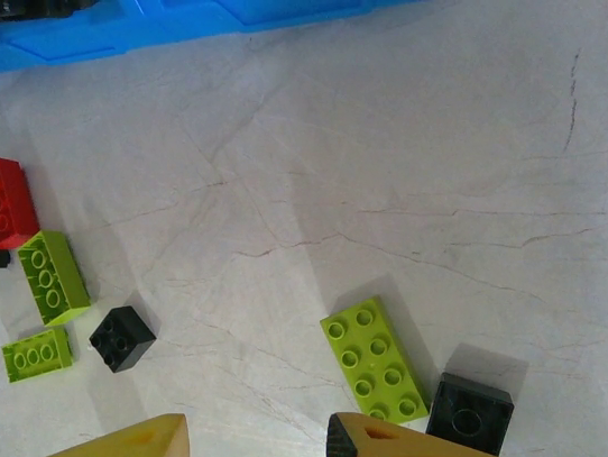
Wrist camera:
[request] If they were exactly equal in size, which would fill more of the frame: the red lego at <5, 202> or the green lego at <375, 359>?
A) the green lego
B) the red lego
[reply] A
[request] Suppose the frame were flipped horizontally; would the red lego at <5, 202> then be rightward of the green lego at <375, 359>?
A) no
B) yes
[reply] B
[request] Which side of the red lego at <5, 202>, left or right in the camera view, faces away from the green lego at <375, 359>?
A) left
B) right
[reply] A
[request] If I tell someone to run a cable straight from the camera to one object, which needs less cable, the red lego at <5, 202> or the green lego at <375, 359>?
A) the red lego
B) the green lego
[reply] B
